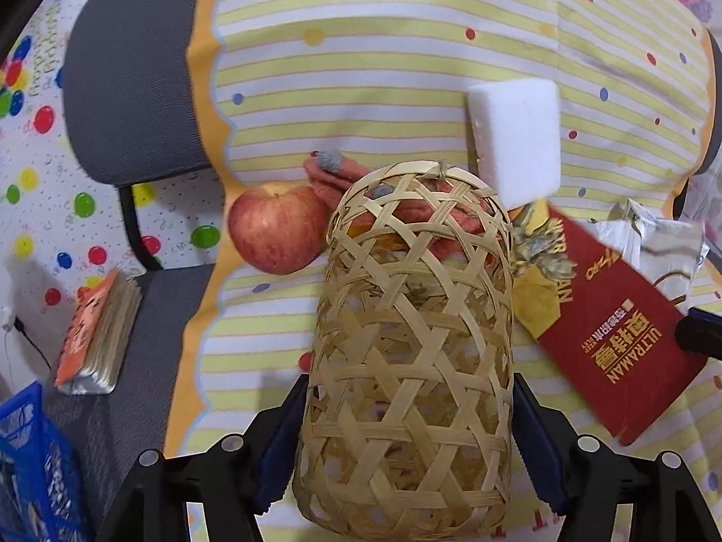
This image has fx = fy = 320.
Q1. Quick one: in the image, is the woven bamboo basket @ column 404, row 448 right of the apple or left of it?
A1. Right

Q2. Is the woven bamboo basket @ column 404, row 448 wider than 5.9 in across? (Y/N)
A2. N

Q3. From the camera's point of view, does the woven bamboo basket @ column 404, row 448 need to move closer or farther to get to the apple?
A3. Farther

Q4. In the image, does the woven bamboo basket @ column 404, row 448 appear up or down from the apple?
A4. Down

